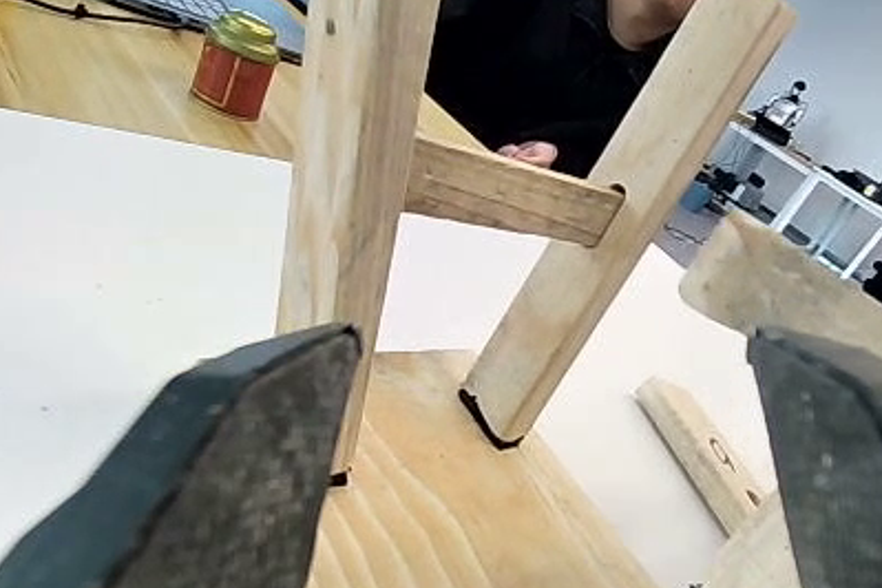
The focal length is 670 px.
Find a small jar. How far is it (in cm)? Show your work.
Pixel: (231, 82)
Opposite edges: (221, 110), (251, 15)
Size in pixels = sqrt((251 - 221)**2 + (110 - 15)**2) = 100 px
Actual size ~ 7.8 cm
Distance from the camera = focal length * actual size / size in pixels = 670 * 7.8 / 100 = 52.3 cm
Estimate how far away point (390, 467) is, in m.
0.255
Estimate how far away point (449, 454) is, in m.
0.277
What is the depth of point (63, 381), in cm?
24.7
